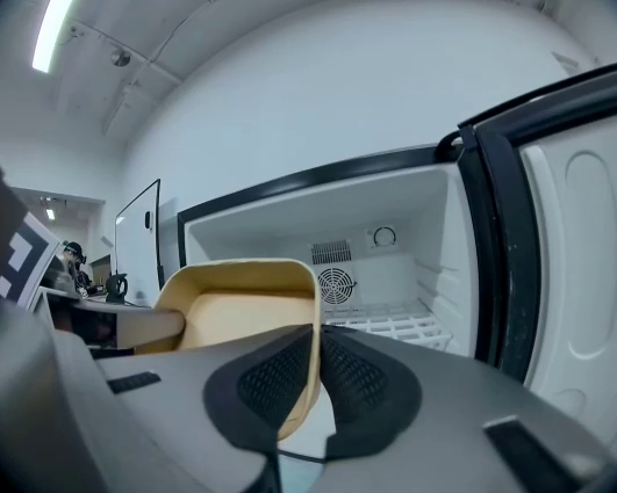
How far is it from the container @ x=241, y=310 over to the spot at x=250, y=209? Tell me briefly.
distance from the container @ x=241, y=310 to the spot at x=250, y=209 is roughly 0.121m
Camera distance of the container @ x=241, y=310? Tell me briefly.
The container @ x=241, y=310 is at a depth of 0.155m.
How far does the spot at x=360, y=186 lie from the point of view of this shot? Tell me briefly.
The z-distance from the camera to the spot at x=360, y=186 is 0.174m.
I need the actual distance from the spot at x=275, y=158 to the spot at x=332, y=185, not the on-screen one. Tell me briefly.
Measured point to point, the spot at x=275, y=158 and the spot at x=332, y=185 are 0.693m apart.
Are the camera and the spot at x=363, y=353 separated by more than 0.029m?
Yep
